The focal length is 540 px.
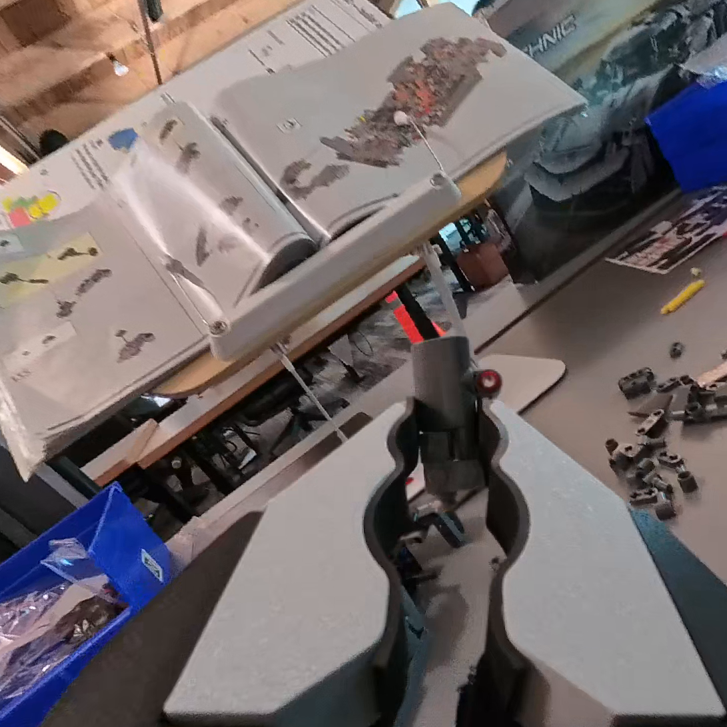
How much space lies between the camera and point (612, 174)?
710mm

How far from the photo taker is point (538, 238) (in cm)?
71.8

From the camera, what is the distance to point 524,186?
70.5 centimetres

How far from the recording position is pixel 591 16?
0.68m

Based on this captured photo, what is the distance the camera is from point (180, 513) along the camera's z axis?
211.6cm

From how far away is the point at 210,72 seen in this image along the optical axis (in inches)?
22.76

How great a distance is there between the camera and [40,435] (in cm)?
39.7
